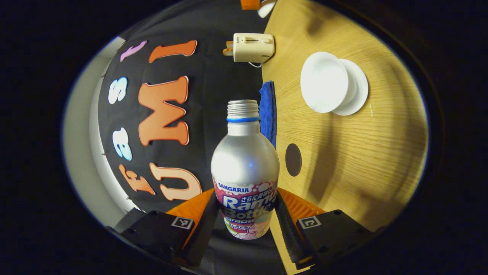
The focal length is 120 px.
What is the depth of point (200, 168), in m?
0.53
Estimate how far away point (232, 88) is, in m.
0.53
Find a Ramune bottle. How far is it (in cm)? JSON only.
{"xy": [245, 172], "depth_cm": 8.8}
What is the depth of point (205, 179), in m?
0.54
